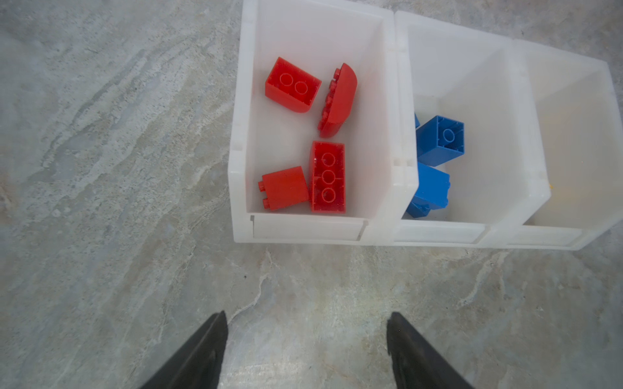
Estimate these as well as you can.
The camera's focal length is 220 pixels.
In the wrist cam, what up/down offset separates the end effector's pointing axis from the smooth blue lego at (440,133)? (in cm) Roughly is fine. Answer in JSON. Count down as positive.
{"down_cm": -4}

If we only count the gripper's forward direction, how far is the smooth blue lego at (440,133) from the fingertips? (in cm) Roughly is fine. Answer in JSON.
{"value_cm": 16}

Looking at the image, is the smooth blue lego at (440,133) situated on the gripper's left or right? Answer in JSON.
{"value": "right"}

